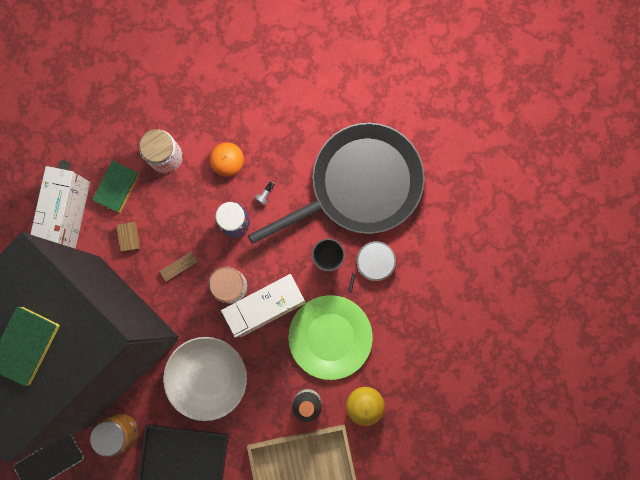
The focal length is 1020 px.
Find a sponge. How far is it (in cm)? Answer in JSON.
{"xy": [115, 186], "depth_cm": 221.4}
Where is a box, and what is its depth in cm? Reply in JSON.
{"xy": [263, 306], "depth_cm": 201.0}
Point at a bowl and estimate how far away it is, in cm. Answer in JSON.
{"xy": [205, 378], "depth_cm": 220.2}
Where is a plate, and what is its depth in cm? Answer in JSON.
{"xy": [330, 337], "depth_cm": 220.9}
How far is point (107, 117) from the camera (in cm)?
225.4
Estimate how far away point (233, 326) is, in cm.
200.6
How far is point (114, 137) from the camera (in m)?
2.250
